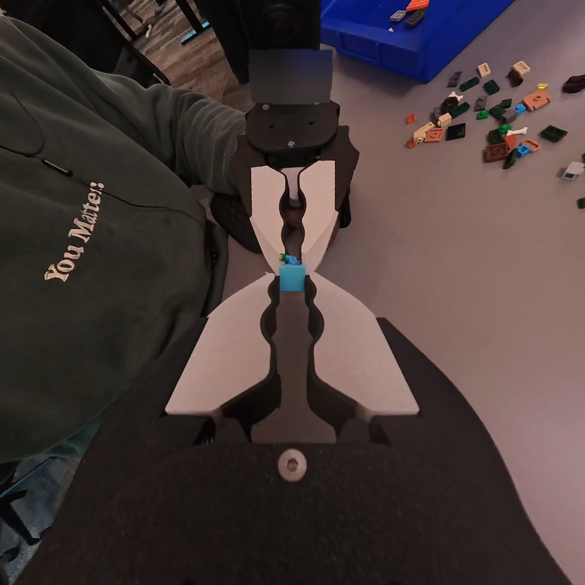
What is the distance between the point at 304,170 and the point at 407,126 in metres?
0.201

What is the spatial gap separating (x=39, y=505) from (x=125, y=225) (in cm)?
229.9

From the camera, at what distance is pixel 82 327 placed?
0.239 metres

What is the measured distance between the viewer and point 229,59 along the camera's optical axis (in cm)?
102.3

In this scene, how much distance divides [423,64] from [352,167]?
21.2 centimetres

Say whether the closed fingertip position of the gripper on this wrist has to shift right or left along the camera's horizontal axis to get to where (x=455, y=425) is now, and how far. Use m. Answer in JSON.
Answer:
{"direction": "right", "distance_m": 0.040}

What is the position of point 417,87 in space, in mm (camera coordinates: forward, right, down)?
(303, 154, -253)

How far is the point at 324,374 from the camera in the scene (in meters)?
0.073

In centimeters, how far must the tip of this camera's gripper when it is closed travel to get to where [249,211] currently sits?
7.2

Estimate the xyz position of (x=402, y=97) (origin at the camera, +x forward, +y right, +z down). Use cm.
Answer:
(30.8, 13.8, -24.5)

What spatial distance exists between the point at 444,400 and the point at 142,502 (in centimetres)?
7.2

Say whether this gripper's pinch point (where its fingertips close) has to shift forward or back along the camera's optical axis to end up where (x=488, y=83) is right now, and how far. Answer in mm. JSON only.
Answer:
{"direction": "forward", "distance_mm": 115}

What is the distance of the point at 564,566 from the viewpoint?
149 millimetres

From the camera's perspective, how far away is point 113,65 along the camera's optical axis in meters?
1.379

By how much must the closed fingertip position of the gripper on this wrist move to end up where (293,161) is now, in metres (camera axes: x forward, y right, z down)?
(0.055, 0.001, -0.098)

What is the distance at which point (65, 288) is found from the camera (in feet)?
0.769

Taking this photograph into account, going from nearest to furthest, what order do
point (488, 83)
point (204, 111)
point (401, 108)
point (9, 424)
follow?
1. point (9, 424)
2. point (488, 83)
3. point (401, 108)
4. point (204, 111)

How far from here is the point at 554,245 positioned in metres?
0.198

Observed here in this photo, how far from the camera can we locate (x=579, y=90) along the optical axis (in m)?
0.221

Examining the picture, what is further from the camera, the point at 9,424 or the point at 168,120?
the point at 168,120

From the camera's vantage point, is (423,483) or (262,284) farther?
(262,284)

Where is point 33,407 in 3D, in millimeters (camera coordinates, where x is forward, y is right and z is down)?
(216, -229, 101)

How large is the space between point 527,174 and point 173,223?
1.229 feet

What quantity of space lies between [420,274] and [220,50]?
3.123 meters

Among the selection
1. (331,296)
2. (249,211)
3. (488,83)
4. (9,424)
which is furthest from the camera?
(488,83)

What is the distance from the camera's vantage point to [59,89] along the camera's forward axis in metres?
0.271

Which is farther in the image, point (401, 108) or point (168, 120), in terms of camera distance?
point (168, 120)
